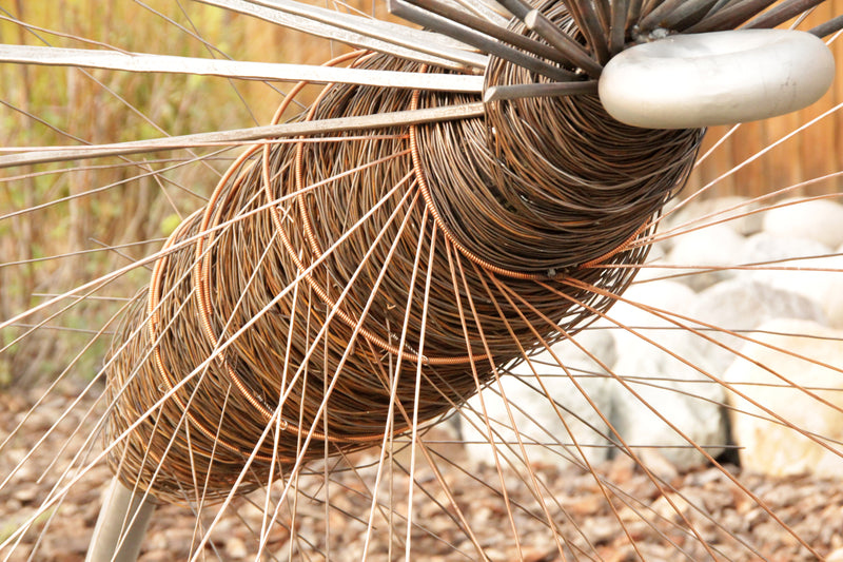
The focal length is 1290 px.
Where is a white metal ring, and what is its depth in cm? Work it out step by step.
Location: (716, 78)
Edge pixels: (600, 91), (834, 65)
Size in the image = √((834 − 600)² + (91 − 65)²) = 235 px
True size ≈ 19.3 cm
Distance = focal length × true size ÷ size in the image = 1290 × 19.3 ÷ 235 = 105.9 cm
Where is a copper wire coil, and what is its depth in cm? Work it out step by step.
Location: (377, 278)
Edge pixels: (112, 422), (698, 131)
Size in the image = √((698 − 112)² + (422 − 131)²) = 654 px
True size ≈ 74.2 cm
Distance = focal length × true size ÷ size in the image = 1290 × 74.2 ÷ 654 = 146.4 cm
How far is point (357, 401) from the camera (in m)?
1.577
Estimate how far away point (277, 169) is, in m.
1.537
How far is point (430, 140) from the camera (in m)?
1.341
